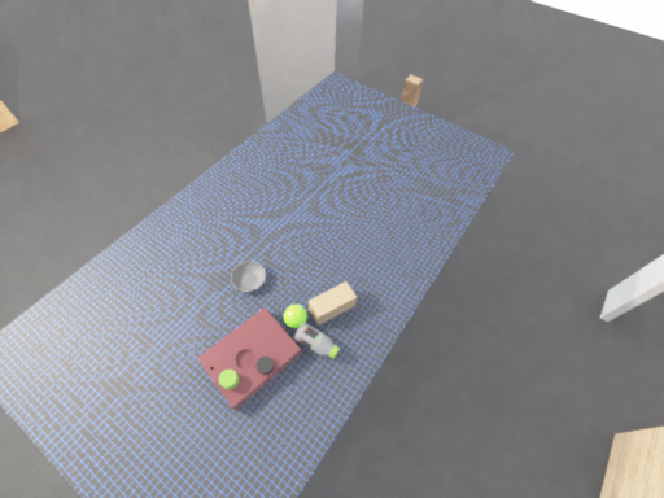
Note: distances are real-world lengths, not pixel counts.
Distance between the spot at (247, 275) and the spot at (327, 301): 25 cm
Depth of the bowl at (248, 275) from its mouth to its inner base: 2 cm
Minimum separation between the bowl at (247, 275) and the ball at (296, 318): 10 cm
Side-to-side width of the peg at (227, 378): 4 cm
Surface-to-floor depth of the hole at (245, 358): 1 cm
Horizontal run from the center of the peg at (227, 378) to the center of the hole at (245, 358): 6 cm
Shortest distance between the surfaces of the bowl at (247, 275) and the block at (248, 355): 6 cm
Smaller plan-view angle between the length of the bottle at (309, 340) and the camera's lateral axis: 31°
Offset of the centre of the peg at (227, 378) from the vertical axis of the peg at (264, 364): 8 cm
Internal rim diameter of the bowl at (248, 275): 9 cm
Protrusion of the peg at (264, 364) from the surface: 1 cm
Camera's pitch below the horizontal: 57°
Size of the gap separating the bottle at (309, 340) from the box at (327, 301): 2 cm
